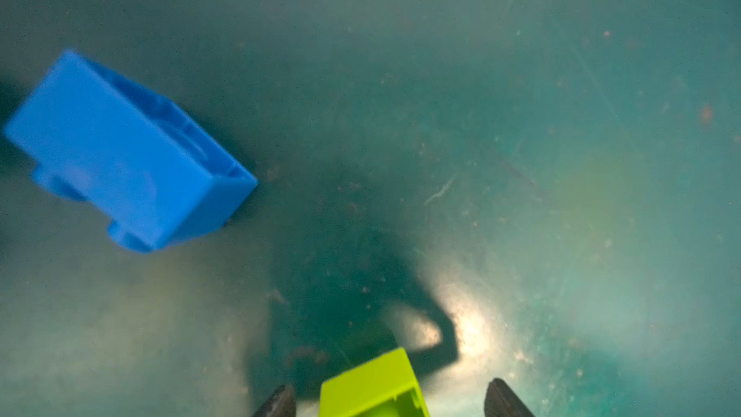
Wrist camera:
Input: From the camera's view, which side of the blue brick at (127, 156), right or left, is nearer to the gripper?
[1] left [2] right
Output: 2
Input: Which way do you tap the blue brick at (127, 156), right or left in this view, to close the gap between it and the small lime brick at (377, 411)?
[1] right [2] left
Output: 1
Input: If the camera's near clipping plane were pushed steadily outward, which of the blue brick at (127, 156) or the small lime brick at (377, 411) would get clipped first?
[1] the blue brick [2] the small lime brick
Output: 1
